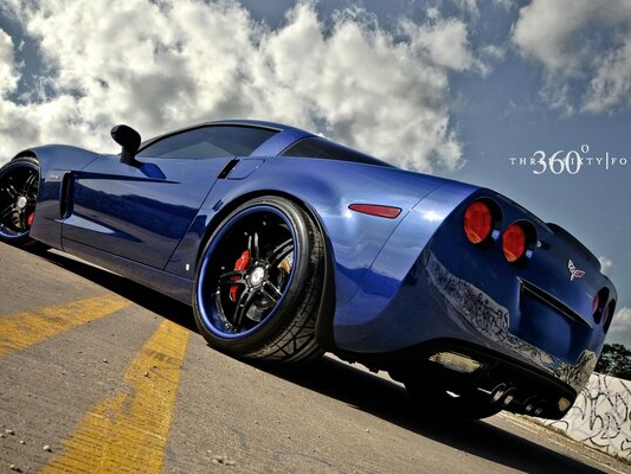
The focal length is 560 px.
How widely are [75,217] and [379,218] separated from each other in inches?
110

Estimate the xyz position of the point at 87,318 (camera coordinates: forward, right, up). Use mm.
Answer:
(2495, -1021, -362)

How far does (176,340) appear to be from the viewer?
273cm

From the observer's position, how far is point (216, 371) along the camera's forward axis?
7.29 feet

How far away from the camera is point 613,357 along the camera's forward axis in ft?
167

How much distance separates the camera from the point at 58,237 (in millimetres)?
4217

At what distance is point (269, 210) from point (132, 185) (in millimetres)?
1442

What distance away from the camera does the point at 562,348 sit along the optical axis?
258 cm

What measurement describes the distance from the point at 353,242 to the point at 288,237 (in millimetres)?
526

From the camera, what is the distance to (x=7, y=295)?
2452mm

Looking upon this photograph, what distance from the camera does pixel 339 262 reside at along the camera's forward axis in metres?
2.36

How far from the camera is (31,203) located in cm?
480

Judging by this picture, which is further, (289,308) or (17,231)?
(17,231)

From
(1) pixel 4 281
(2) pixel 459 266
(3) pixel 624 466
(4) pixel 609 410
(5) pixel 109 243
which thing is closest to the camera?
(2) pixel 459 266

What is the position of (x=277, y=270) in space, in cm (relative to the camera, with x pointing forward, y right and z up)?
(270, -18, -16)

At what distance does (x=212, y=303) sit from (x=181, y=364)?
0.76 metres

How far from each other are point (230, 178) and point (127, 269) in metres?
0.99

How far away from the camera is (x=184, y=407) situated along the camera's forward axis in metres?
1.57

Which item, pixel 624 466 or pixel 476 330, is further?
pixel 624 466

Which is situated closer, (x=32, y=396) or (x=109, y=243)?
(x=32, y=396)

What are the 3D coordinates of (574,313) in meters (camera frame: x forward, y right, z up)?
(2.64, 1.22, -0.36)

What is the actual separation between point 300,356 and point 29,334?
109 centimetres

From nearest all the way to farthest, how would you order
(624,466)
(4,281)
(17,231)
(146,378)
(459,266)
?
(146,378) < (459,266) < (4,281) < (17,231) < (624,466)
